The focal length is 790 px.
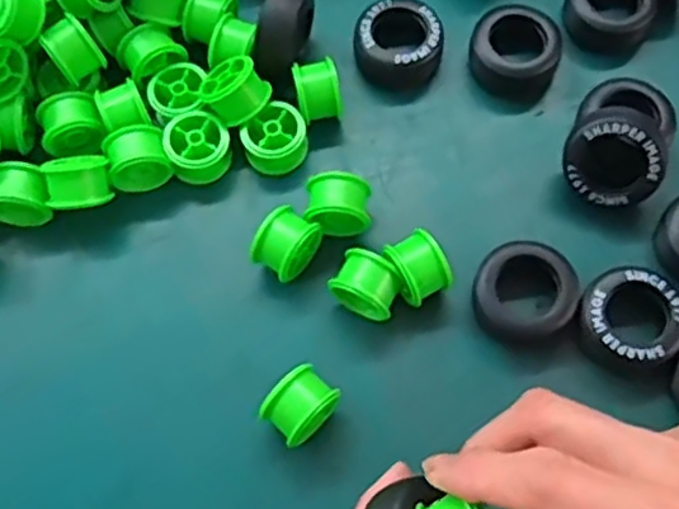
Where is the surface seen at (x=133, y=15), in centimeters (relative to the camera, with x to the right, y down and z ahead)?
(-11.2, -13.0, 43.3)

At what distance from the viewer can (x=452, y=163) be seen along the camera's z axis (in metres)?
0.43

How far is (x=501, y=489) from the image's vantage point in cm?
25.6

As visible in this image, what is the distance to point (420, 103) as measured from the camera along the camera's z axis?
44.7 cm

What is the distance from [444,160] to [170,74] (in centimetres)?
15.6

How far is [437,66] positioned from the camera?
1.503ft

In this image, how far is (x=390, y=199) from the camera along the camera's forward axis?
425 millimetres

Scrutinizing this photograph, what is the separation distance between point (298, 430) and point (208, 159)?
14.9 cm

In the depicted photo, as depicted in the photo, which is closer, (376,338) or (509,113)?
(376,338)

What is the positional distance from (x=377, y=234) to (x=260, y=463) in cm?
13.0

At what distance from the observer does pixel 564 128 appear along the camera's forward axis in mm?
432

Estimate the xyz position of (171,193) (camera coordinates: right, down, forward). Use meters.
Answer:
(-0.091, -0.033, 0.431)

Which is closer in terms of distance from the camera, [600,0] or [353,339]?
[353,339]

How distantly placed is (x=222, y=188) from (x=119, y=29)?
0.338 feet

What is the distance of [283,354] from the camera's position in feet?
1.30

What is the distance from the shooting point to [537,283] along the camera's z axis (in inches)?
15.46

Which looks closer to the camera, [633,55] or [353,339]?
[353,339]

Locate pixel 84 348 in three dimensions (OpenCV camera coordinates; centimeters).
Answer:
(-12.8, 4.7, 40.2)

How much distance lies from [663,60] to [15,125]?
35.8cm

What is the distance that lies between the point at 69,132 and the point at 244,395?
0.17 meters

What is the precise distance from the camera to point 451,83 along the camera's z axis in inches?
17.92
